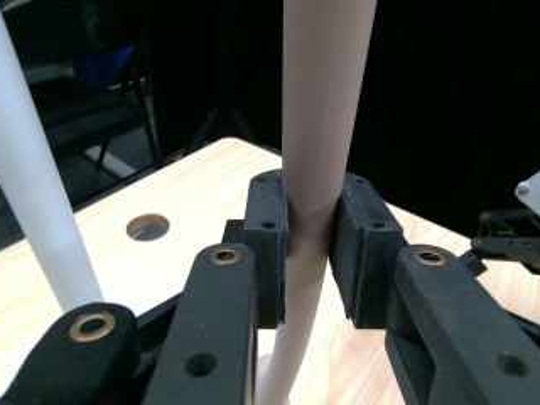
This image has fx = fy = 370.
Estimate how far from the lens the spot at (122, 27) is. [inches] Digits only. 41.8
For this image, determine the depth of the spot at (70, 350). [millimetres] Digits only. 55
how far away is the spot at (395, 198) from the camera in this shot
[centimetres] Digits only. 133.5
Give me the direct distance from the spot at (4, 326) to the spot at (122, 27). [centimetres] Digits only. 97.3
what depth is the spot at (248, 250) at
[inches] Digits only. 3.0
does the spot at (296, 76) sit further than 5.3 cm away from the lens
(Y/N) Y
